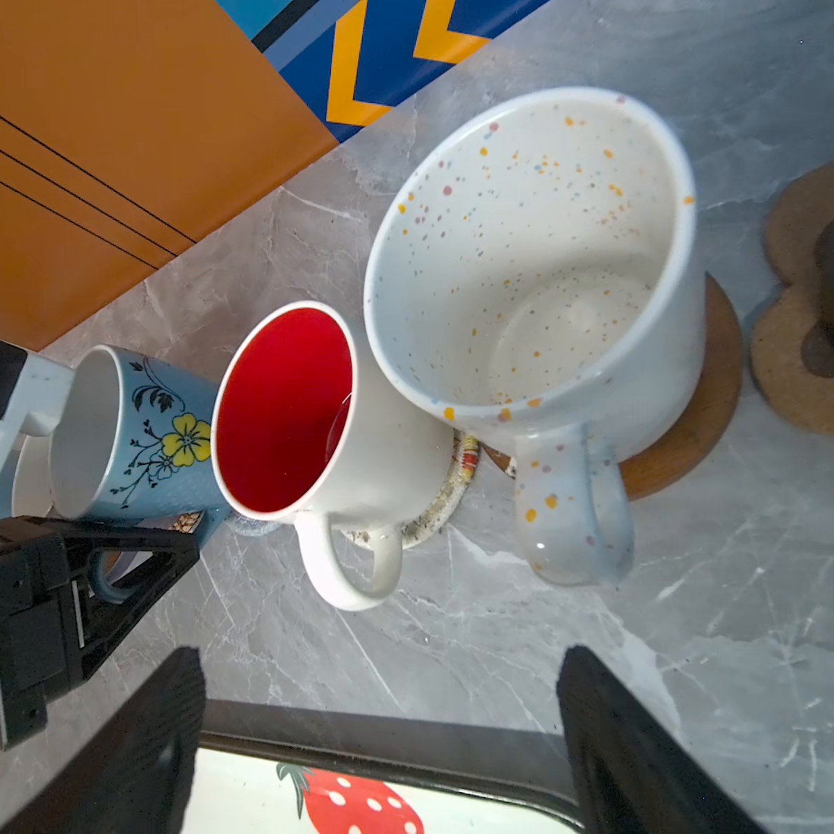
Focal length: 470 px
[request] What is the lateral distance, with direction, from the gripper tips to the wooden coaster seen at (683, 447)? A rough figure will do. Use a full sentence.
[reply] The left-right offset of the wooden coaster seen at (683, 447) with respect to the end effector is 11 centimetres to the right.
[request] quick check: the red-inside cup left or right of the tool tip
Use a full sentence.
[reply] To line up with the red-inside cup, the gripper must shift left.
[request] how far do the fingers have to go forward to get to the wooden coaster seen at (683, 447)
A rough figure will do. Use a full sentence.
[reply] Measured along the approach axis, the fingertips are short of the wooden coaster seen at (683, 447) by 8 centimetres.
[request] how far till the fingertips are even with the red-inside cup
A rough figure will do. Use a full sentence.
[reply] Looking down the gripper's axis, the fingertips are behind the red-inside cup by 15 centimetres.
